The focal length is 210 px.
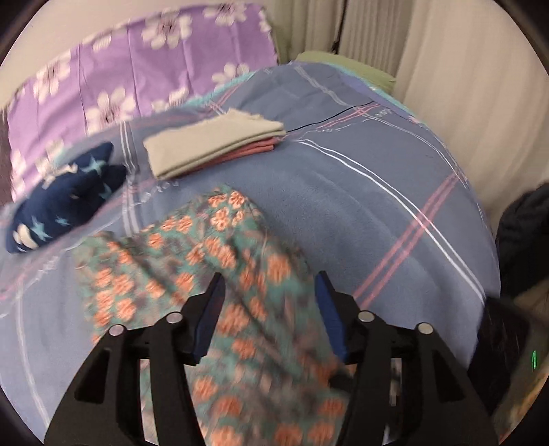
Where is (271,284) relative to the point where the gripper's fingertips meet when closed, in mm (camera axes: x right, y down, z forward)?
(-1, 20, 54)

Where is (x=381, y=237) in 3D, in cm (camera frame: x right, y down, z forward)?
(12.8, 1.6, 22.4)

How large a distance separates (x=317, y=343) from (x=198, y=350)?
123mm

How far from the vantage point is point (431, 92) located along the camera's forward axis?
573 mm

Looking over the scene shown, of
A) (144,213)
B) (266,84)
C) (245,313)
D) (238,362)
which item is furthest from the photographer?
(266,84)

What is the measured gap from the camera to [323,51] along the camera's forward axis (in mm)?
865

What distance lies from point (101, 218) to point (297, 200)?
0.289 metres

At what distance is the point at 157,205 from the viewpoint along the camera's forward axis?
24.8 centimetres

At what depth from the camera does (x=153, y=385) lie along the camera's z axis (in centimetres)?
4.3

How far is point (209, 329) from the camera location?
0.085 meters

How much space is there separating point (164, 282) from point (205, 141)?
0.224 metres

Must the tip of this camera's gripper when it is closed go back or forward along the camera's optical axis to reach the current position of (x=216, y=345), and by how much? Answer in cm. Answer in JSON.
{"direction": "forward", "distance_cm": 2.2}

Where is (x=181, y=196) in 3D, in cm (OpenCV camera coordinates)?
(-12.1, -3.6, 26.0)

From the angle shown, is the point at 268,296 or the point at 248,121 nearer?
the point at 268,296

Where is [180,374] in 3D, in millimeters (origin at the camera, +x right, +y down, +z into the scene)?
(-31, 51, 53)

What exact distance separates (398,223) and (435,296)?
0.104 meters

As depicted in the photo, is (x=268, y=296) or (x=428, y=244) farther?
(x=428, y=244)

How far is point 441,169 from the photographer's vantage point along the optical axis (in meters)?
0.323

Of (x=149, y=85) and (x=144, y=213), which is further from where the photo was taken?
(x=149, y=85)

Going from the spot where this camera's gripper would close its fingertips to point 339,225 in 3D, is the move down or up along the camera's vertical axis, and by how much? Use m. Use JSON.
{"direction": "up", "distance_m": 0.033}

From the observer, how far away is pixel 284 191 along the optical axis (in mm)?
267

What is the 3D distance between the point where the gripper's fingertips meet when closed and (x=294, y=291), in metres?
0.060

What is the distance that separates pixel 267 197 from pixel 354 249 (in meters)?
0.121

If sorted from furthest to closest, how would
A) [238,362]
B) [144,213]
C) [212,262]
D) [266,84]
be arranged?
[266,84]
[144,213]
[212,262]
[238,362]

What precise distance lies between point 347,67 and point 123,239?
934 millimetres

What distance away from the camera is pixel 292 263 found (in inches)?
7.67

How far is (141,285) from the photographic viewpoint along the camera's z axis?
166 millimetres
